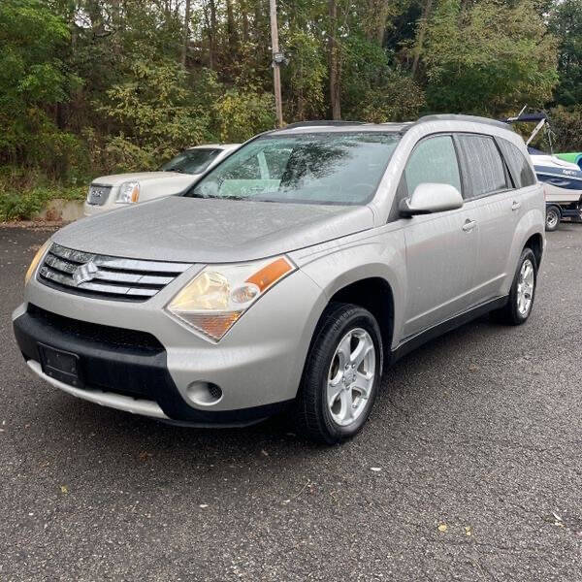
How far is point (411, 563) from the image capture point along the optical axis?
2.35 meters

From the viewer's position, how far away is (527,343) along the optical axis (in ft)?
16.6

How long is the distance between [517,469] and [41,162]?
522 inches

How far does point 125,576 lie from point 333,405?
138 centimetres

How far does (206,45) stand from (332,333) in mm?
17542

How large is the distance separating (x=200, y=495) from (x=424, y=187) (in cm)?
206

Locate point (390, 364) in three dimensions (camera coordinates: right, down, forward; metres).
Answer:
(0.60, 0.44, 3.68)

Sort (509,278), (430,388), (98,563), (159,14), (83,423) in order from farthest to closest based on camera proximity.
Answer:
1. (159,14)
2. (509,278)
3. (430,388)
4. (83,423)
5. (98,563)

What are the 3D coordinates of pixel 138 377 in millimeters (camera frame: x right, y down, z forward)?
(-672, 382, 2666)

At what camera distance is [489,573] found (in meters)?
2.30

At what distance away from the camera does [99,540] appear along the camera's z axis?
2455mm

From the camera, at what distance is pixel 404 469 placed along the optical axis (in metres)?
3.03

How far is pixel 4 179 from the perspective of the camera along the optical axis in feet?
42.1

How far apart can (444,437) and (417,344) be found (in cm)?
70

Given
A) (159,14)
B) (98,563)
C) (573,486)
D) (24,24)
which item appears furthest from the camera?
(159,14)

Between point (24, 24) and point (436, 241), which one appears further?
point (24, 24)

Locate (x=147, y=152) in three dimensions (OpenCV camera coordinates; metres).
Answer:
(-3.38, -3.27, 14.33)

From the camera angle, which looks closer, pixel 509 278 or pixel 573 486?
pixel 573 486

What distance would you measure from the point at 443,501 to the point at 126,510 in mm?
1421

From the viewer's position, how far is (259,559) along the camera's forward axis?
7.75ft

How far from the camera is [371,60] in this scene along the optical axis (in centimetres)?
2162

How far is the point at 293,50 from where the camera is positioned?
58.6ft

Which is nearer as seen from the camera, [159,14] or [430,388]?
[430,388]
